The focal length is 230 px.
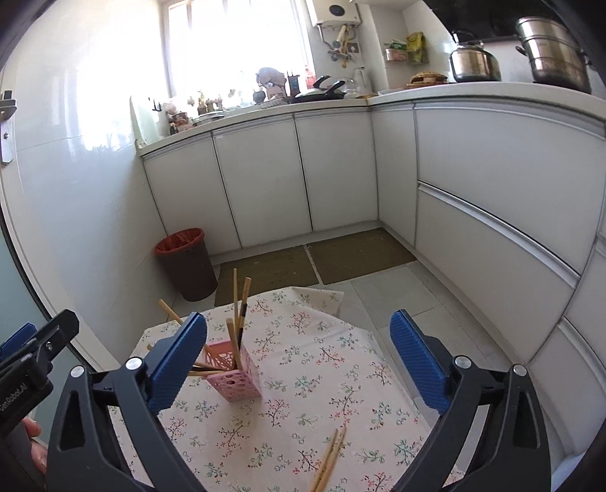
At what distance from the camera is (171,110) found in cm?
124.1

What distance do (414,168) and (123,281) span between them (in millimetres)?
1221

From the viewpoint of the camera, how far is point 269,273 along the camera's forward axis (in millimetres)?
1160

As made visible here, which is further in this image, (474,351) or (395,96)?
(395,96)

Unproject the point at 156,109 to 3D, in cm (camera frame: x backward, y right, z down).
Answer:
(-107.5, -90.4, -89.4)

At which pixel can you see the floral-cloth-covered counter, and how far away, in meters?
(303, 397), 0.346 meters

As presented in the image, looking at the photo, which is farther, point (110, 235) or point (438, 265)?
point (438, 265)

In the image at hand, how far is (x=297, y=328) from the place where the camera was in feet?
1.63

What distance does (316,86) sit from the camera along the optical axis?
1133 mm

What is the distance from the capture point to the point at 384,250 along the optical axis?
1163 mm

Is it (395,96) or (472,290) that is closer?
(472,290)

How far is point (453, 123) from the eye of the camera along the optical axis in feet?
1.70

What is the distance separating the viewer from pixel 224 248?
125.2cm

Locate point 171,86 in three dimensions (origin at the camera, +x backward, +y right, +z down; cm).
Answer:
(-124.5, -96.6, -124.4)

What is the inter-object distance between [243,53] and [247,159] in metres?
1.06

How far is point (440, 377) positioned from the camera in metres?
0.06

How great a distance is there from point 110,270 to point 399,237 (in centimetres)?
133.2

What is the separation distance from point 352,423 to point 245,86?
185.6cm
